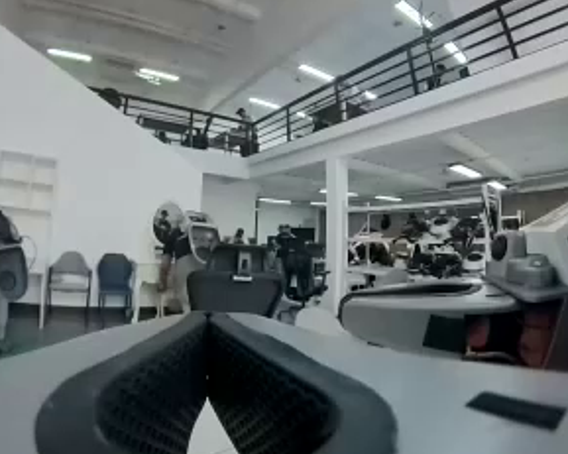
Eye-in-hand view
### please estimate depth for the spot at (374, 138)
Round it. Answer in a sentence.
The camera is separated from the spot at (374, 138) by 4.1 m.

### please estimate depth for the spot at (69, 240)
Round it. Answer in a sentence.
The camera is separated from the spot at (69, 240) by 2.9 m.

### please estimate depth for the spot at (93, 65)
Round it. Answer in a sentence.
The camera is separated from the spot at (93, 65) by 4.9 m.

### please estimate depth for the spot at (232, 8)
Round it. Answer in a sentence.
The camera is separated from the spot at (232, 8) by 4.4 m.

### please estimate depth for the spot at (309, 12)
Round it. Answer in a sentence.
The camera is separated from the spot at (309, 12) by 4.4 m.

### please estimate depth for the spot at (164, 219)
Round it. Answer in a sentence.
The camera is separated from the spot at (164, 219) by 3.7 m.

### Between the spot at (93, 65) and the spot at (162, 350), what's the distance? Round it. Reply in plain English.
Straight-line distance, the spot at (93, 65) to the spot at (162, 350): 7.2 m.

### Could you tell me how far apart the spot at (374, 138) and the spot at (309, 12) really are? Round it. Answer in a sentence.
The distance of the spot at (374, 138) from the spot at (309, 12) is about 2.6 m.

